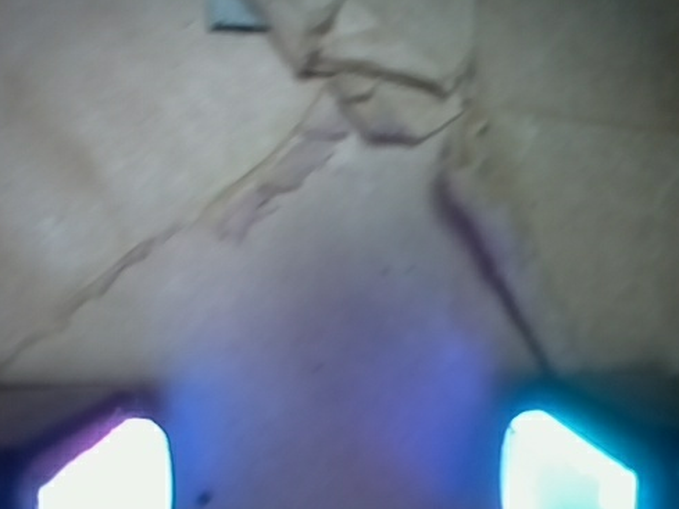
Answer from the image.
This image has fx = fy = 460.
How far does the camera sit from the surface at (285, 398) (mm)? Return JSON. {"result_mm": 66}
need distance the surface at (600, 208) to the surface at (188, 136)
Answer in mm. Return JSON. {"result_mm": 61}
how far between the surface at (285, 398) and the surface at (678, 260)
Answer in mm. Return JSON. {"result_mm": 64}
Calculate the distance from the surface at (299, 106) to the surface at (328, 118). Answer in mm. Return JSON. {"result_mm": 5}
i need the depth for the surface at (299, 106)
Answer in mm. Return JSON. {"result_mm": 65}
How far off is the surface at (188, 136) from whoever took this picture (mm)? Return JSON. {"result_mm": 63}
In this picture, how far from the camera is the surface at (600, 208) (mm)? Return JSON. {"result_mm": 69}
